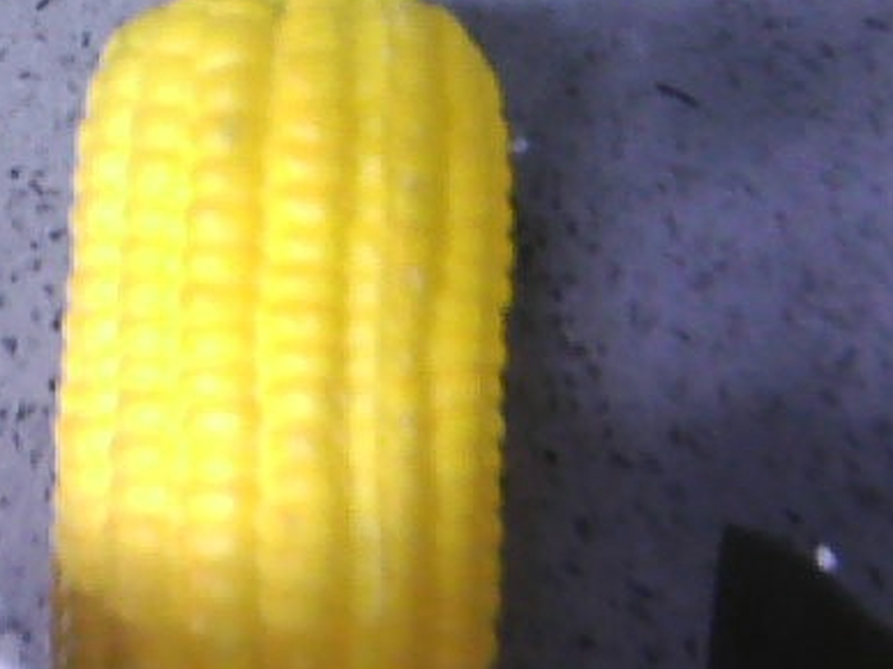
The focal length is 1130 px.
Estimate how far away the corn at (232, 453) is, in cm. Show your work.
True span ≈ 4.8 cm
Endpoints: (58, 447), (498, 463)
Apparent span = √((498 - 58)² + (463 - 447)²) = 440 px
Depth = focal length · true span / apparent span = 1130 · 4.8 / 440 = 12.3 cm
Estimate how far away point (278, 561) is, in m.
0.112
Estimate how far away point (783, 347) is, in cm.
15.9
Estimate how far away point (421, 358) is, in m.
0.117
